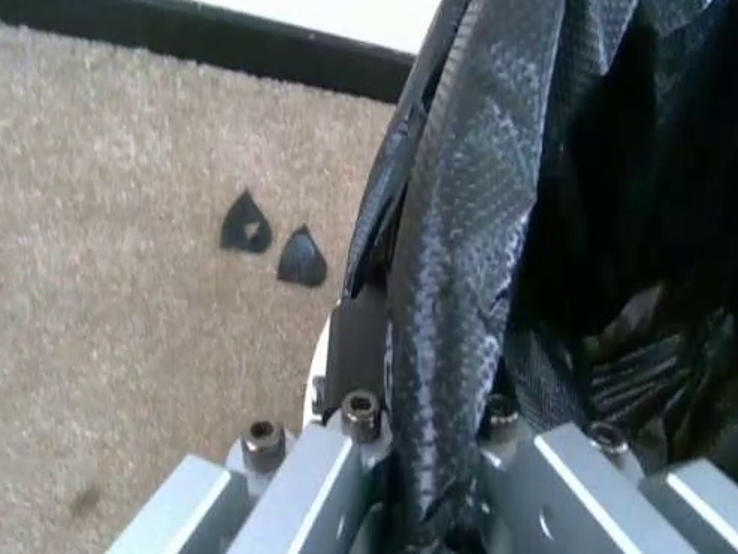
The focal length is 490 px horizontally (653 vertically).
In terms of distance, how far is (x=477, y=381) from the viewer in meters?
0.089

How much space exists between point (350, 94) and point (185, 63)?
0.168 m

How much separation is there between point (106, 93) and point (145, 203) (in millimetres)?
87

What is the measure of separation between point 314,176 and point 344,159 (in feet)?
0.127

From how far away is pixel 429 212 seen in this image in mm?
92

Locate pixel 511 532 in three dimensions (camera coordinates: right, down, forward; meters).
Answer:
(0.026, 0.035, 0.087)

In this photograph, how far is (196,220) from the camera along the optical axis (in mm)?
417

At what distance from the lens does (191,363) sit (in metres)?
0.378

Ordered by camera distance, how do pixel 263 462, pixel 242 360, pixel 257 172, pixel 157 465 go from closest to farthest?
pixel 263 462 < pixel 157 465 < pixel 242 360 < pixel 257 172

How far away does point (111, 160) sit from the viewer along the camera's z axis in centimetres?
40.3

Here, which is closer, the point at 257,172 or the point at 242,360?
the point at 242,360

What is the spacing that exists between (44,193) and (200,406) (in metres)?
0.178

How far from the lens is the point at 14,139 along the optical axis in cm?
37.7

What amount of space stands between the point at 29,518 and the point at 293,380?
19.5 centimetres

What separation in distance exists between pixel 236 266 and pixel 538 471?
37.0 centimetres

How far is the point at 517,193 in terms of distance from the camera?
0.305 ft

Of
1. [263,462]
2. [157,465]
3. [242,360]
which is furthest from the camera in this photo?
[242,360]

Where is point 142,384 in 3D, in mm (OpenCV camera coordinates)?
(-171, 61, 359)

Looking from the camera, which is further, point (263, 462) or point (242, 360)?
point (242, 360)

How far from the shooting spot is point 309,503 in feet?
0.236

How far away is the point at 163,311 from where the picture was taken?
0.382 meters

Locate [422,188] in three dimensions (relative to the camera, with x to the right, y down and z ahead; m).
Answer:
(0.010, -0.013, 0.095)
